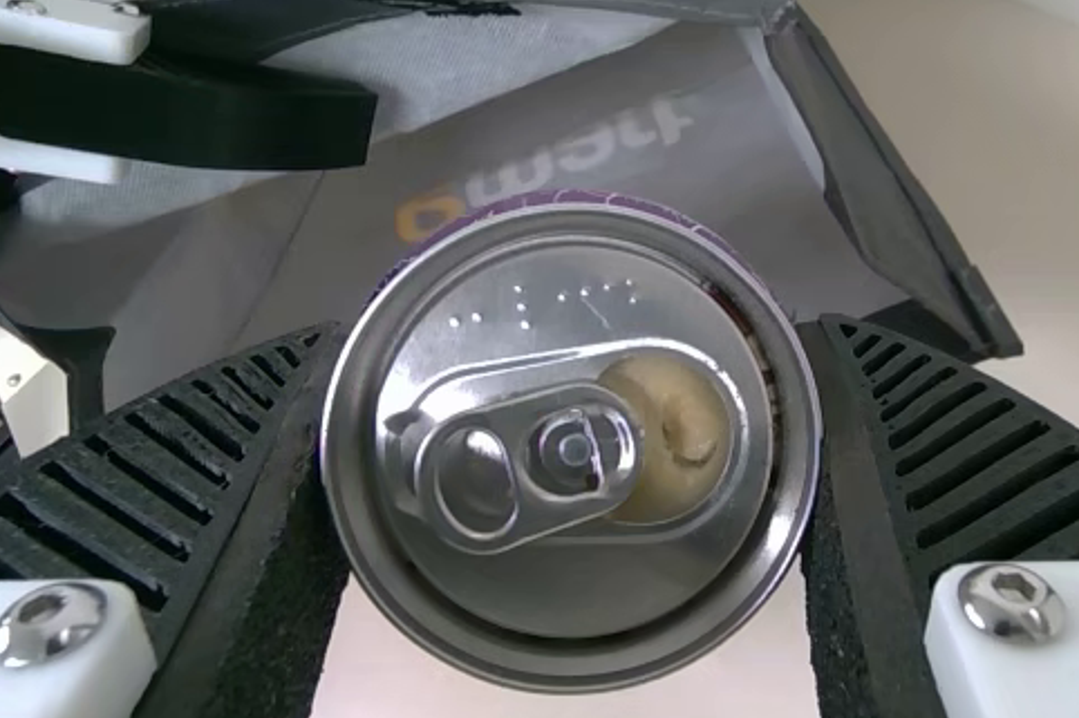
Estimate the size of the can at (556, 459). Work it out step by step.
Physical span ~ 5.4 cm
Endpoints: (388, 617), (753, 276)
Apparent span = sqrt((753 - 388)**2 + (617 - 276)**2) = 500 px
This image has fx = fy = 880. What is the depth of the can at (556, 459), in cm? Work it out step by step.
Distance = focal length * physical span / apparent span = 880 * 5.4 / 500 = 9.5 cm
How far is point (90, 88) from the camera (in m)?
0.21
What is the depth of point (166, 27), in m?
0.23
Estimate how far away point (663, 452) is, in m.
0.10
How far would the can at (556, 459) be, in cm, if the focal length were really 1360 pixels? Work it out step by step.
Distance = focal length * physical span / apparent span = 1360 * 5.4 / 500 = 14.7 cm
